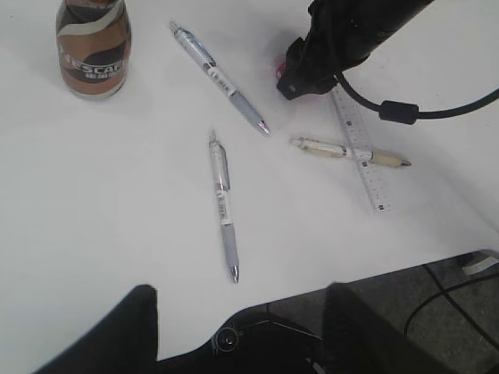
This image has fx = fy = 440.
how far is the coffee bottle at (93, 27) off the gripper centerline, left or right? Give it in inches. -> 4.0 in to the left to line up with the coffee bottle at (93, 27).
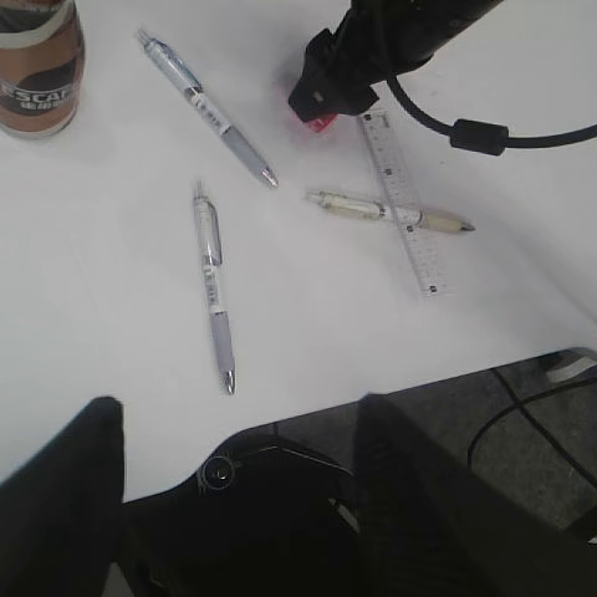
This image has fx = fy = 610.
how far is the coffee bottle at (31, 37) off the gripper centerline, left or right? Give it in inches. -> 4.1 in to the left to line up with the coffee bottle at (31, 37).
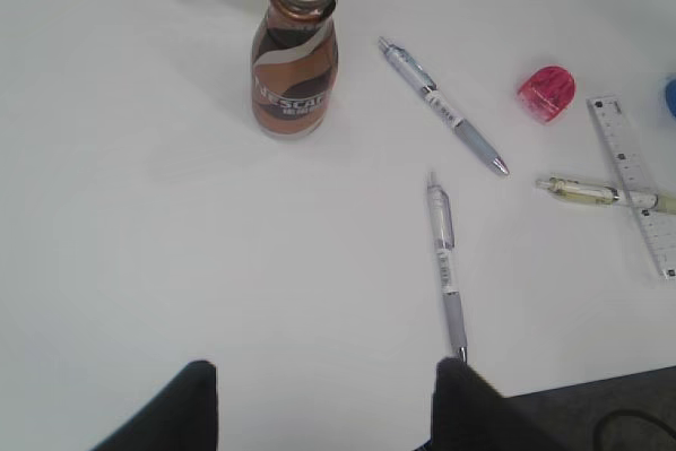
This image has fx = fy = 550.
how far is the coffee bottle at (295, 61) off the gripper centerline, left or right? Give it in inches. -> 0.6 in to the left to line up with the coffee bottle at (295, 61).
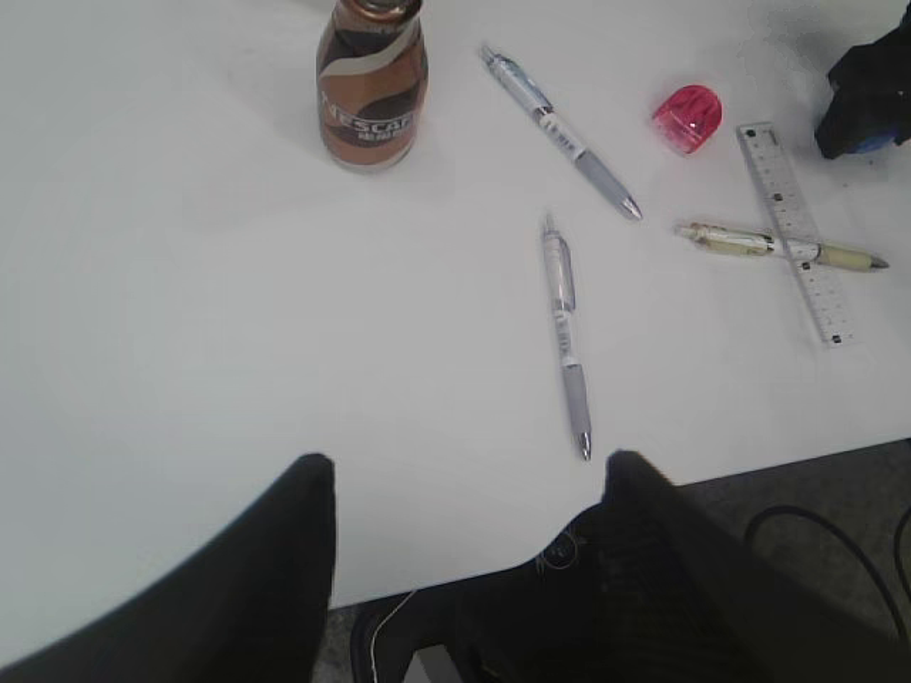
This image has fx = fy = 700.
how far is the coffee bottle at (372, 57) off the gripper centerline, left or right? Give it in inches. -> 1.7 in to the left to line up with the coffee bottle at (372, 57).
